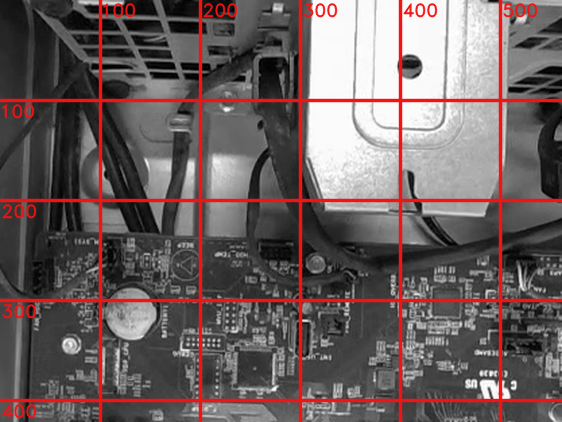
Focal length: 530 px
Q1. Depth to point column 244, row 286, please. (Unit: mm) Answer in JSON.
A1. {"estimate_mm": 208}

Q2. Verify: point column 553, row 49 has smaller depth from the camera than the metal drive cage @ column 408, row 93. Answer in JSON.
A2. {"estimate": false}

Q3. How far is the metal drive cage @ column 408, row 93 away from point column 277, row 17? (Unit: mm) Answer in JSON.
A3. {"estimate_mm": 42}

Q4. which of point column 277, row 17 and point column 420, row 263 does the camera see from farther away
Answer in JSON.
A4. {"estimate": "point column 420, row 263"}

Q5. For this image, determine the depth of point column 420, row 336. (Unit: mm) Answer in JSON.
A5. {"estimate_mm": 215}

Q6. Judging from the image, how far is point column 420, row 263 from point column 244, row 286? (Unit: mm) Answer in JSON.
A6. {"estimate_mm": 67}

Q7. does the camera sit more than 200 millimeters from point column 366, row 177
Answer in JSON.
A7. {"estimate": false}

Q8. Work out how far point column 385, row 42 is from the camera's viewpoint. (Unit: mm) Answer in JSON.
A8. {"estimate_mm": 132}

